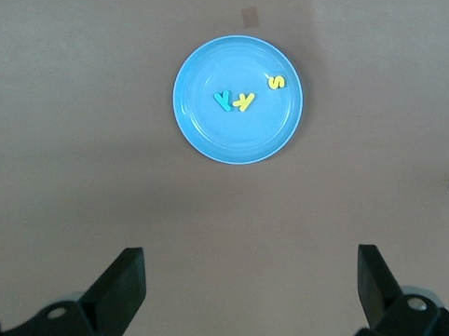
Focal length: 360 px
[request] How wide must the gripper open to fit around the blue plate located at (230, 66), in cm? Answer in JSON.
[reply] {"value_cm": 19.6}
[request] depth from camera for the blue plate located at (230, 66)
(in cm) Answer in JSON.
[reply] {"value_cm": 56.4}
